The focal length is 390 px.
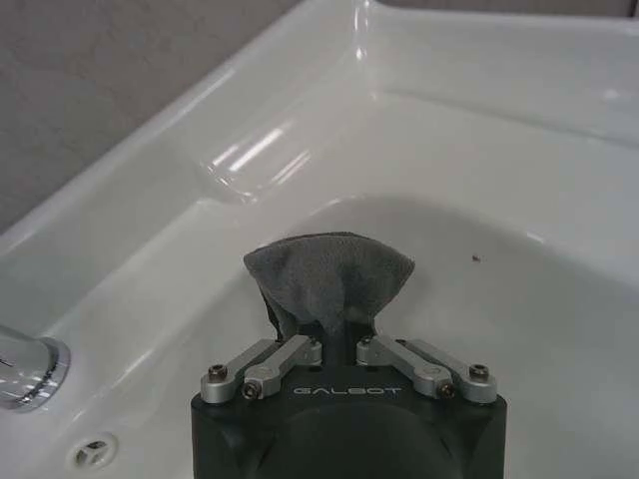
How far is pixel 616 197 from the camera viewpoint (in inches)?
8.39

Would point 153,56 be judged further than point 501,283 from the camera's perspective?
Yes

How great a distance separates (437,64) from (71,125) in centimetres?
28.6

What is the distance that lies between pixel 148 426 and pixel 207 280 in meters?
0.111

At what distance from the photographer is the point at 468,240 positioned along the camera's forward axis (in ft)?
0.794

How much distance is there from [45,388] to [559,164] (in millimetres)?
371

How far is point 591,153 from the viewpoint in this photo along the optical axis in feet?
0.763

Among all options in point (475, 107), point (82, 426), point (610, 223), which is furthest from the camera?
point (475, 107)

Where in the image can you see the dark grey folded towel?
(327, 279)

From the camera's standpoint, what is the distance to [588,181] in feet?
0.737

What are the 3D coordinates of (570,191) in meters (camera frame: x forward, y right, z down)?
(0.226, 0.151, -0.030)

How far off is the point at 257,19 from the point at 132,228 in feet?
0.685

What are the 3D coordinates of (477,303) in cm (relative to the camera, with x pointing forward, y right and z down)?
(24.5, 10.4, 3.9)

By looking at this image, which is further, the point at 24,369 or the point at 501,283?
the point at 24,369

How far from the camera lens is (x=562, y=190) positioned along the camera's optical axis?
22.8 centimetres

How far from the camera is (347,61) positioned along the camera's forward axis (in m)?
0.353

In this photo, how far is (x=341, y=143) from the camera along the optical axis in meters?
0.327

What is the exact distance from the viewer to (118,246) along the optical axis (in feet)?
1.041
